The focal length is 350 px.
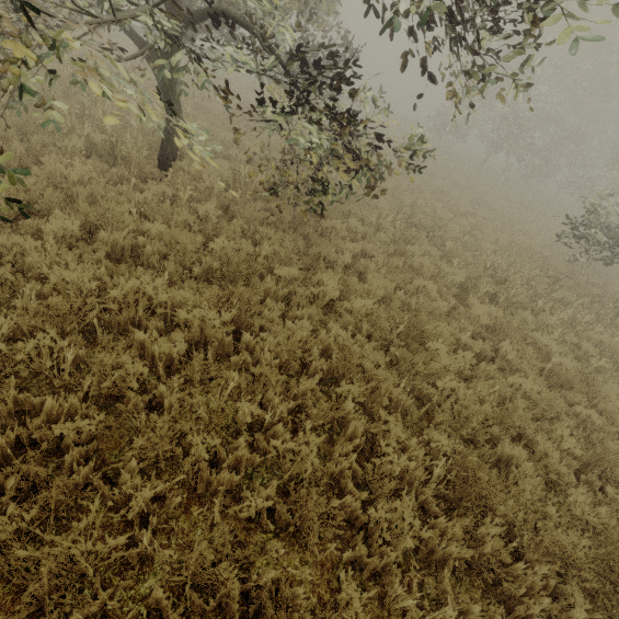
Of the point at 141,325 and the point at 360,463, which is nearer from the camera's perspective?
the point at 360,463

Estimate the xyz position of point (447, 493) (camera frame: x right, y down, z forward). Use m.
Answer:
(1.67, 2.21, 4.28)

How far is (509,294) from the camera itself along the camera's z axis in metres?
8.77

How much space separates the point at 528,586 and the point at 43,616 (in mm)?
4201

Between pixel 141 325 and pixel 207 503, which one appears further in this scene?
pixel 141 325

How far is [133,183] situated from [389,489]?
23.1 ft

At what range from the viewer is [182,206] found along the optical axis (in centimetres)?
720

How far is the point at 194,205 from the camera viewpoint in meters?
7.14

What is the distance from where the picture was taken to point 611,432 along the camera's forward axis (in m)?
6.09

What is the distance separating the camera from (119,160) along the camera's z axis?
24.1 feet

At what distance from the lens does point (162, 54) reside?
6863 millimetres

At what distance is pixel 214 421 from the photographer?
13.4 feet

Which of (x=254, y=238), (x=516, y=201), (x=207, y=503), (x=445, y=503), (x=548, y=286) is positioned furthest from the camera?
(x=516, y=201)

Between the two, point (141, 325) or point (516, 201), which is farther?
point (516, 201)

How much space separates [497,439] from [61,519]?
5350 mm

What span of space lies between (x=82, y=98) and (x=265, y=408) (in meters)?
9.99

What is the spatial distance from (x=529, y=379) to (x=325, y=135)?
539cm

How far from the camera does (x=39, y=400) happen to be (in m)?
3.45

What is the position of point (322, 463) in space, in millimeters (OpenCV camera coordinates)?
(158, 1772, 4116)

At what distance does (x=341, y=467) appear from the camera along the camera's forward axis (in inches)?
151

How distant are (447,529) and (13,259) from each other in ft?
20.9

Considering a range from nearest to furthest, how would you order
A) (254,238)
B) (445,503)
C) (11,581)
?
1. (11,581)
2. (445,503)
3. (254,238)

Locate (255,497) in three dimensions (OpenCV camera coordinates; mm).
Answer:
(-464, 1638, 3148)
